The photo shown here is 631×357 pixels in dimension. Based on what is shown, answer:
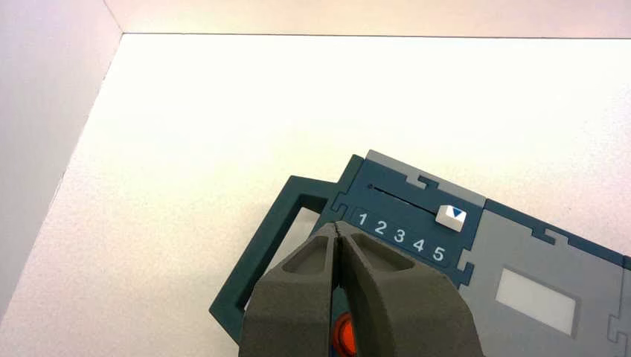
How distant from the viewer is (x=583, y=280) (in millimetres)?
221

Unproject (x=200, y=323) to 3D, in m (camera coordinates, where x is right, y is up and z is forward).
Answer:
(-0.106, -0.133, 0.297)

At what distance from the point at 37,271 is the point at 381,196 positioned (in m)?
0.350

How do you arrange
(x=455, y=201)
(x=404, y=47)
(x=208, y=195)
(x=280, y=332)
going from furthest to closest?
(x=404, y=47) → (x=208, y=195) → (x=455, y=201) → (x=280, y=332)

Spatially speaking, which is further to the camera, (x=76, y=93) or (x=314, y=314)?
(x=76, y=93)

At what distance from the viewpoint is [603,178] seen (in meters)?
0.348

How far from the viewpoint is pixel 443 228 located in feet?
0.787

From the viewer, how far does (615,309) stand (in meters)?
0.213

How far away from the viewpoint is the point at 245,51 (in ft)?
1.519

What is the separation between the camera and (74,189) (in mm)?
366

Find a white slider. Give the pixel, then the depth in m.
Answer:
(452,217), 0.229 m

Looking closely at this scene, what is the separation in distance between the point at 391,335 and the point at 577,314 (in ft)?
0.716

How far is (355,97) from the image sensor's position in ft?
1.358

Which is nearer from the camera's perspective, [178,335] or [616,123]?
[178,335]

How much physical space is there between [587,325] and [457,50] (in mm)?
368

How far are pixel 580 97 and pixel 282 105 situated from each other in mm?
377

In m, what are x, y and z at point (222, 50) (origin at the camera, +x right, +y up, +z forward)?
(-0.134, 0.187, 0.464)

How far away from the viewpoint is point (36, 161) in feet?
1.147
